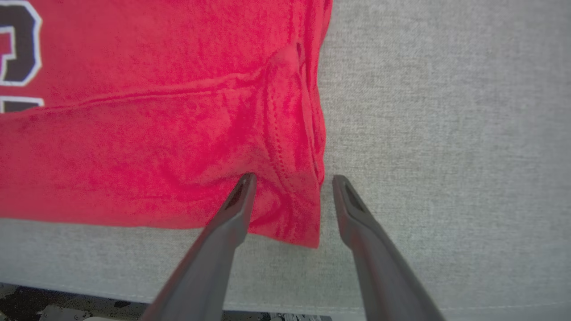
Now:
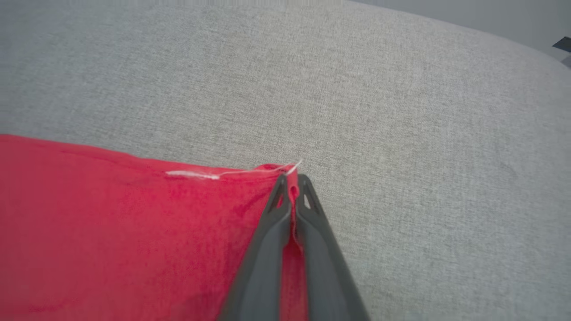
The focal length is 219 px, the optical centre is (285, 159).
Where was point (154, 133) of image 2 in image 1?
out of view
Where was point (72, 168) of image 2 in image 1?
out of view
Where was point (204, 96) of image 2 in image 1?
out of view
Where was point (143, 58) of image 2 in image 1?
out of view
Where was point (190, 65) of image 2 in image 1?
out of view
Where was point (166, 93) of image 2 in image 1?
out of view
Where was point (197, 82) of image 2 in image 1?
out of view
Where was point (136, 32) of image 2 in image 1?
out of view
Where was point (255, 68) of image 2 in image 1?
out of view
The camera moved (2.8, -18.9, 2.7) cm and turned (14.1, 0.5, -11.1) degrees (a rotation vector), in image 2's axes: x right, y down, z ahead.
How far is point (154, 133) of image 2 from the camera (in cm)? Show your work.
In image 1: out of view, so can't triangulate
Depth by eye ≈ 14.1 cm
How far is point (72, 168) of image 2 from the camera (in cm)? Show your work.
In image 1: out of view, so can't triangulate
Depth by eye ≈ 12.3 cm
